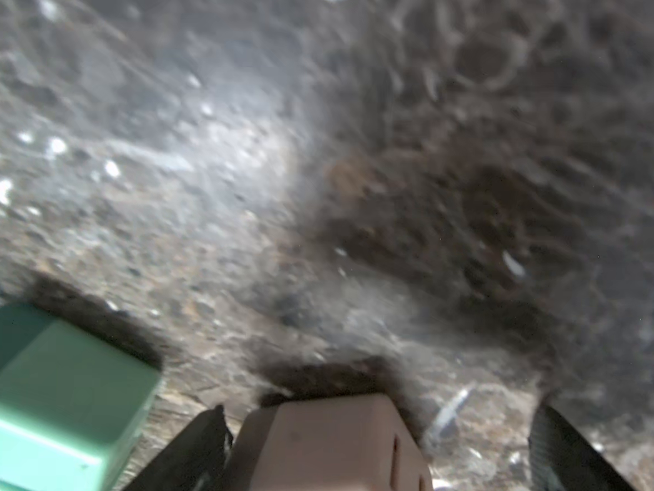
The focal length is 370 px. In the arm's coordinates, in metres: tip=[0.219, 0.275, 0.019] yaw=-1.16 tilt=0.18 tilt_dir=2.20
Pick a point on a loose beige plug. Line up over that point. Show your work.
Loose beige plug: at (328, 465)
Going straight down, the gripper lands at: (373, 423)
Offset right in the image ≈ -0.009 m
Offset up in the image ≈ 0.000 m
Image right, in the arm's axes = (cos(yaw), sin(yaw)) = (cos(-1.16), sin(-1.16)) = (0.399, -0.917)
Image up, in the arm's axes = (-sin(yaw), cos(yaw)) = (0.917, 0.399)
Move = offset right * image right + offset up * image up = -0.009 * (0.399, -0.917) + 0.000 * (0.917, 0.399) = (-0.004, 0.008) m
New position = tip + move = (0.219, 0.275) + (-0.004, 0.008) = (0.215, 0.283) m
Distance to move = sqrt((-0.004)^2 + 0.008^2) = 0.009 m
Lined up before the move (within 0.02 m)? 0.009 < 0.02, so yes
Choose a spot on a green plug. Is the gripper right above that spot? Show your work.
Green plug: at (34, 401)
Going straight down, the gripper lands at: (373, 423)
Offset right in the image ≈ -0.078 m
Offset up in the image ≈ 0.010 m
Image right, in the arm's axes = (cos(yaw), sin(yaw)) = (cos(-1.16), sin(-1.16)) = (0.399, -0.917)
Image up, in the arm's axes = (-sin(yaw), cos(yaw)) = (0.917, 0.399)
Move = offset right * image right + offset up * image up = -0.078 * (0.399, -0.917) + 0.010 * (0.917, 0.399) = (-0.022, 0.076) m
New position = tip + move = (0.219, 0.275) + (-0.022, 0.076) = (0.197, 0.351) m
Distance to move = sqrt((-0.022)^2 + 0.076^2) = 0.079 m
Lined up (within 0.02 m)? 0.079 >= 0.02, so no
